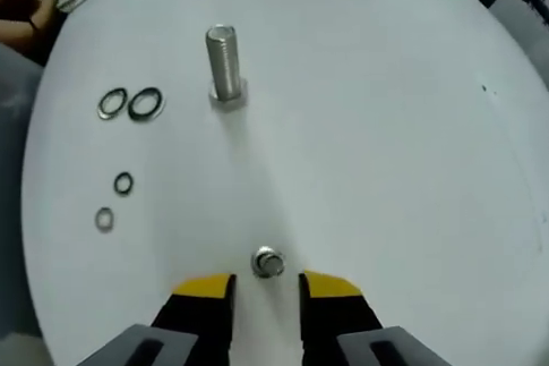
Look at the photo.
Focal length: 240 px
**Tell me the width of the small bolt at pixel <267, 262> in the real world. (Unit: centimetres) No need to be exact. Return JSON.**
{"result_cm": 2}

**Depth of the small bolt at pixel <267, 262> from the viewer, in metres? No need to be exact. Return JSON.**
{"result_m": 0.15}

